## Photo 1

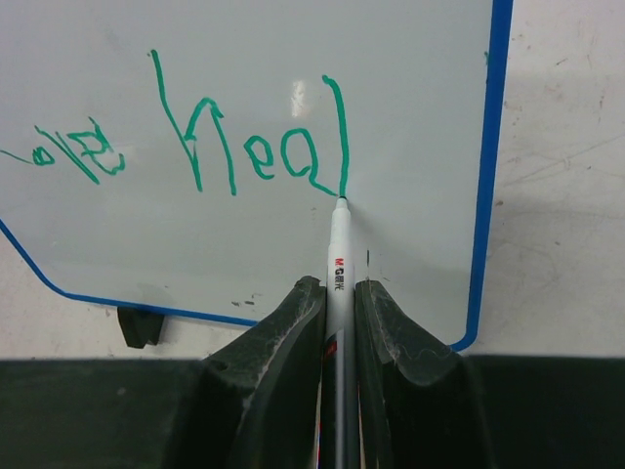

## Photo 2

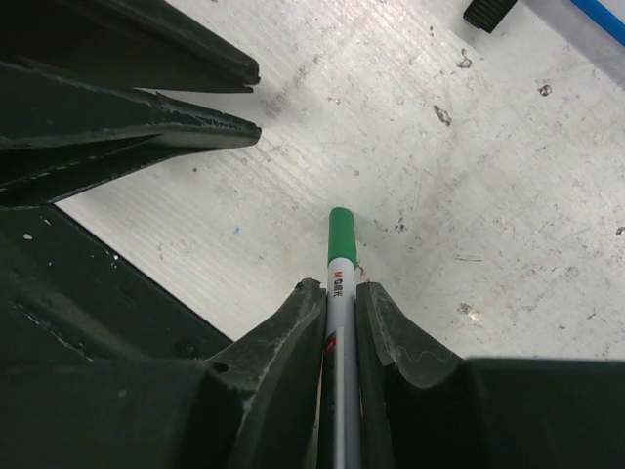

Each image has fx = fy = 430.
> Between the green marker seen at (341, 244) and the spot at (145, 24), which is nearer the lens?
It's the spot at (145, 24).
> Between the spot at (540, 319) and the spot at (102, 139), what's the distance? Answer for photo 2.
I'd say 8.1 inches.
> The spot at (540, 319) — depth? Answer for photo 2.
The depth is 8.1 inches.
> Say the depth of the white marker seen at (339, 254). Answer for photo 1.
Maybe 6.1 inches.
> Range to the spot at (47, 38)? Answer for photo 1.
Approximately 7.2 inches.
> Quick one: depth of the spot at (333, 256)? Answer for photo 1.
6.1 inches from the camera.
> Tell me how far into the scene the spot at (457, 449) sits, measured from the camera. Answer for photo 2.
Somewhere near 1.3 inches.
